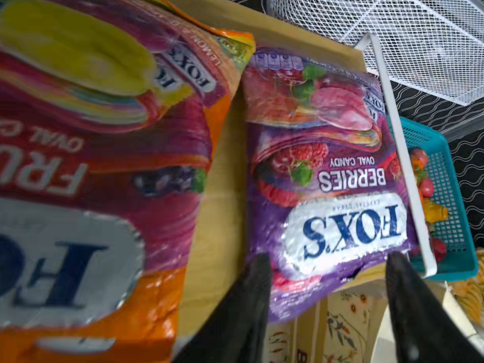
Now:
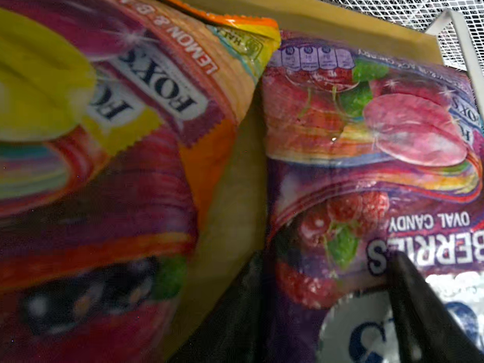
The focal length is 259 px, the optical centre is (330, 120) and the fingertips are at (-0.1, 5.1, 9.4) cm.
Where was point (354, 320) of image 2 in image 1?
[307, 215]
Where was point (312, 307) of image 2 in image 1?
[281, 205]
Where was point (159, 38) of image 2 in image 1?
[187, 42]
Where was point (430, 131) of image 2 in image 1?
[351, 110]
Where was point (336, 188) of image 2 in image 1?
[295, 140]
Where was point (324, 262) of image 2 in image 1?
[288, 181]
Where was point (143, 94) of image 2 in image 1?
[181, 74]
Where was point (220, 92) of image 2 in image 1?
[223, 77]
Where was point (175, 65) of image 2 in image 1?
[198, 59]
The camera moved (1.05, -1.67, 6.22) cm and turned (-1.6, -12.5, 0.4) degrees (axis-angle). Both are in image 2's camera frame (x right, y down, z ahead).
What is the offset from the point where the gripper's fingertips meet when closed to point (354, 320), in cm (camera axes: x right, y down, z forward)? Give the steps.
In image 1: (307, 215)
Lens distortion: small
With the camera's turn undone = (307, 215) rotated by (1.6, 12.5, -0.4) degrees = (364, 207)
Disparity in y = 207 - 320 = -113 px
Pixels from centre = 207 - 120 = 87 px
Depth = (focal length · move down - pixels from centre · move ahead) / disparity = (259 · (-1.67) - 87 · 6.22) / (-113) = (-432.53 - 541.14) / (-113) = -973.67 / (-113) = 8.6 cm
Right of the camera ≈ 0.8 cm
Down from the camera ≈ 6.2 cm
From the fingertips = (right, down, depth) - fingertips = (0.8, 6.2, 8.6) - (-0.1, 5.1, 9.4) = (0.9, 1.1, -0.8) cm
Would the fingertips close on that exact spot? yes
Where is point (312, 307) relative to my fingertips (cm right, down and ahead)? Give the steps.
In image 1: (281, 205)
Lens distortion: small
With the camera's turn undone = (281, 205) rotated by (1.6, 12.5, -0.4) degrees = (339, 196)
Disparity in y = 196 - 307 = -111 px
Pixels from centre = 196 - 120 = 76 px
Depth = (focal length · move down - pixels from centre · move ahead) / disparity = (259 · (-1.67) - 76 · 6.22) / (-111) = (-432.53 - 472.72) / (-111) = -905.25 / (-111) = 8.2 cm
Right of the camera ≈ -0.6 cm
Down from the camera ≈ 5.5 cm
From the fingertips = (right, down, depth) - fingertips = (-0.6, 5.5, 8.2) - (-0.1, 5.1, 9.4) = (-0.5, 0.4, -1.2) cm
Would the fingertips close on that exact spot? yes
